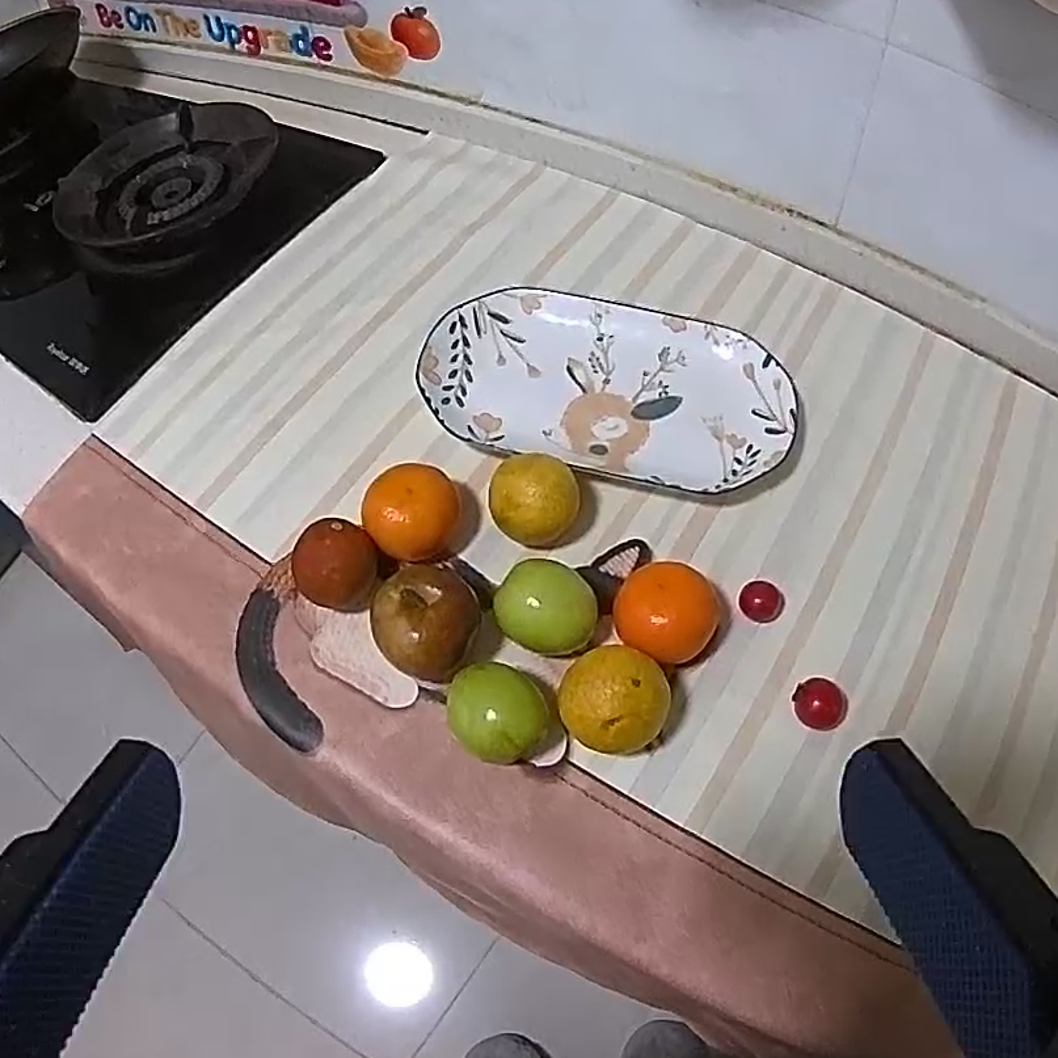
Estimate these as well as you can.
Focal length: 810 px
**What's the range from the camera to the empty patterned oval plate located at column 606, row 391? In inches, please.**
23.4 in

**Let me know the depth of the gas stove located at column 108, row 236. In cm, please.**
68.1 cm

